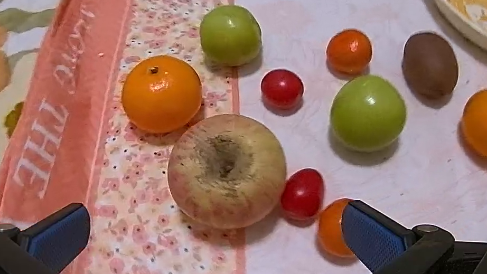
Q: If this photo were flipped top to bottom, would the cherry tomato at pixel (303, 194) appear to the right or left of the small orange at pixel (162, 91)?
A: right
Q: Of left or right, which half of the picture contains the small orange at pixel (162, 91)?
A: left
